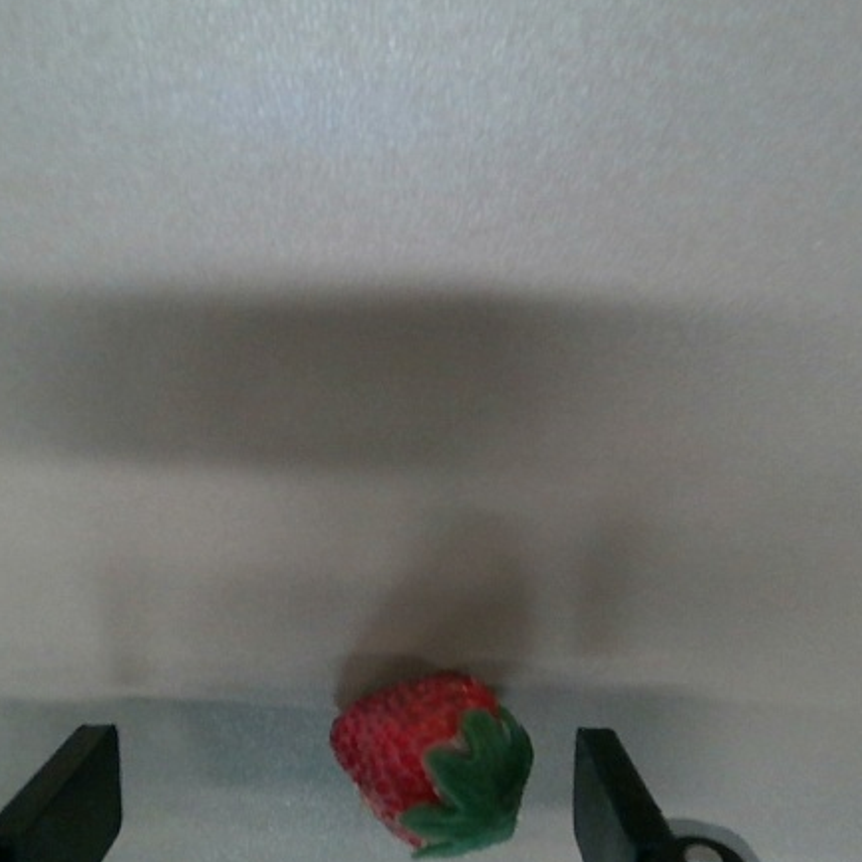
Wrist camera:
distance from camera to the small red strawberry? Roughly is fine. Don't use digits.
five inches
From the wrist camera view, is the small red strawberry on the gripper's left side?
no
